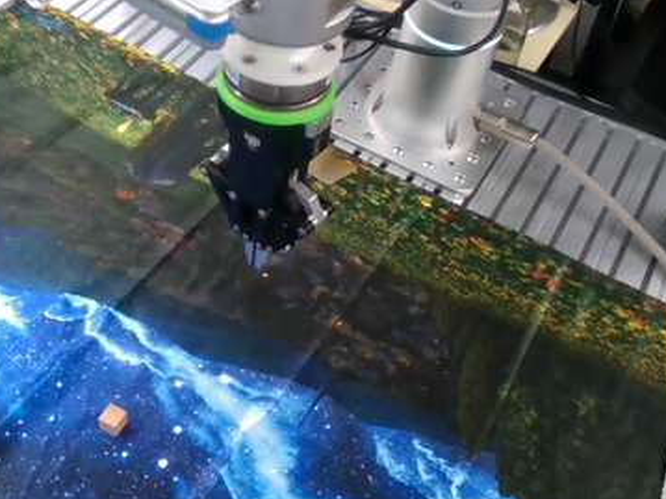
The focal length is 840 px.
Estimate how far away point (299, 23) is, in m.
0.53
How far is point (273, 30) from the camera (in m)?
0.54
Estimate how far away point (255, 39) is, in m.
0.54
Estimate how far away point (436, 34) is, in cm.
101.1
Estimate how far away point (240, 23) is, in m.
0.54
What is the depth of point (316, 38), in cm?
54.6
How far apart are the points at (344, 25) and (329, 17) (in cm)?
2.2
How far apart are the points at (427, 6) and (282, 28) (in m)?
0.52
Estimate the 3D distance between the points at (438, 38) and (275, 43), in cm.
52.4
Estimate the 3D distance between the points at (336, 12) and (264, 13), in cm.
4.8
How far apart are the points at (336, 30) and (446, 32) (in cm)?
49.3
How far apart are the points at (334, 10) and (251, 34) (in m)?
0.06
